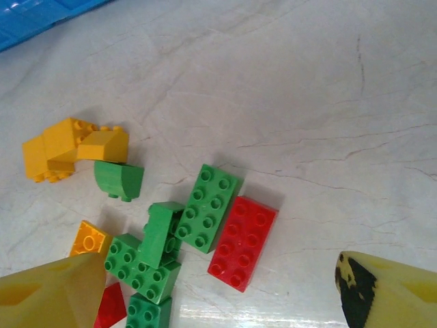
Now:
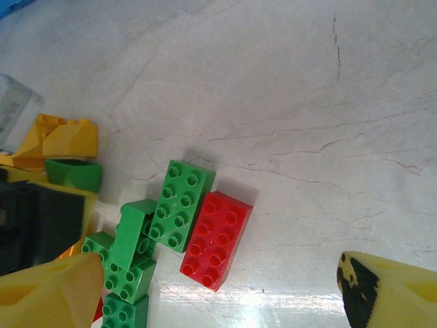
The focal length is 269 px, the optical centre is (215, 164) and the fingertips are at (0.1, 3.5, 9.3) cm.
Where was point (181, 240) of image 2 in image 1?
[208, 241]
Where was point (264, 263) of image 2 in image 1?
[290, 266]
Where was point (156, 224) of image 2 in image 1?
[184, 224]
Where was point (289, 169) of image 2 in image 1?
[315, 175]
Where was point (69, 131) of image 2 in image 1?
[102, 137]
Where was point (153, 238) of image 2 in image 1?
[181, 238]
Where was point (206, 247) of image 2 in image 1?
[235, 248]
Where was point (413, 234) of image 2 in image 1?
out of view
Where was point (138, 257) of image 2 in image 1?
[165, 257]
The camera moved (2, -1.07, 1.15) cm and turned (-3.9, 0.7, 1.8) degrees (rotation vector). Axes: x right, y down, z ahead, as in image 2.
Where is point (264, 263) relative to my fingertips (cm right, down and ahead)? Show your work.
Same point in image 1: (290, 266)
Lens distortion: small
With the camera's turn undone = (290, 266) rotated by (3.9, -0.7, -1.8) degrees = (288, 243)
Disparity in x = 288 - 264 = 24 px
Pixels from centre = 288 - 215 = 73 px
Depth = (focal length * move right - pixels from centre * move ahead) / disparity = (269 * 2 - 73 * 1.15) / 24 = (538 - 83.95) / 24 = 454.05 / 24 = 18.9 cm
Right of the camera = (x - centre x) * depth / focal length = (264 - 215) * 18.9 / 269 = 3.4 cm
Down from the camera = (y - centre y) * depth / focal length = (263 - 164) * 18.9 / 269 = 7.0 cm
From the fingertips = (right, down, depth) - fingertips = (3.4, 7.0, 18.9) - (0.1, 3.5, 9.3) = (3.3, 3.5, 9.6) cm
If I closed now, would that point be between the fingertips? no
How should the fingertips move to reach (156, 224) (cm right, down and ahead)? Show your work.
Same point in image 1: (184, 224)
Lens distortion: small
With the camera's turn undone = (184, 224) rotated by (3.9, -0.7, -1.8) degrees = (183, 206)
Disparity in x = 183 - 156 = 27 px
Pixels from centre = 183 - 215 = -32 px
Depth = (focal length * move right - pixels from centre * move ahead) / disparity = (269 * 2 - (-32) * 1.15) / 27 = (538 - (-36.8)) / 27 = 574.8 / 27 = 21.3 cm
Right of the camera = (x - centre x) * depth / focal length = (156 - 215) * 21.3 / 269 = -4.7 cm
Down from the camera = (y - centre y) * depth / focal length = (224 - 164) * 21.3 / 269 = 4.8 cm
From the fingertips = (right, down, depth) - fingertips = (-4.7, 4.8, 21.3) - (0.1, 3.5, 9.3) = (-4.8, 1.3, 12.0) cm
If I closed now, would that point be between the fingertips? no
